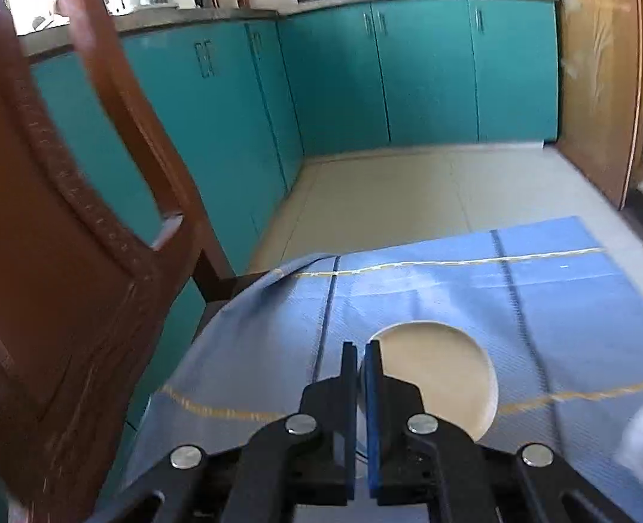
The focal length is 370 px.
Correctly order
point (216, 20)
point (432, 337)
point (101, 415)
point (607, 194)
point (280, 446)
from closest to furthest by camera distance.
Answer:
point (280, 446) → point (432, 337) → point (101, 415) → point (216, 20) → point (607, 194)

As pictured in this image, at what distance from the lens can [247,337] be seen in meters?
0.311

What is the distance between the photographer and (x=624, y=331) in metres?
0.210

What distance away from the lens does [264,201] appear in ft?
4.151

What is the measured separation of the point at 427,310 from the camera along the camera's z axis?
11.49 inches

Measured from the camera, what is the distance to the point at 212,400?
0.263 m

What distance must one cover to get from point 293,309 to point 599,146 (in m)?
1.471

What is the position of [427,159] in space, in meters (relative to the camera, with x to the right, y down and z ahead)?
(0.485, -0.476, 1.616)

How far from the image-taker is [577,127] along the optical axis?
128.2 centimetres

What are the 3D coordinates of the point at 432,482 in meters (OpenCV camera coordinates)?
(0.021, 0.045, 0.062)

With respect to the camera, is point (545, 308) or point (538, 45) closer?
point (545, 308)

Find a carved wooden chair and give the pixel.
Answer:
(14, 211)

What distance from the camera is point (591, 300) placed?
0.245 m

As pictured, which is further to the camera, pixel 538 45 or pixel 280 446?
pixel 538 45

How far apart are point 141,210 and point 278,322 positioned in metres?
0.460

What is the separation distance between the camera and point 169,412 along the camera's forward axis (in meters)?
0.240

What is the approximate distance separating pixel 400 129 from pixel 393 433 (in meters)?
1.730
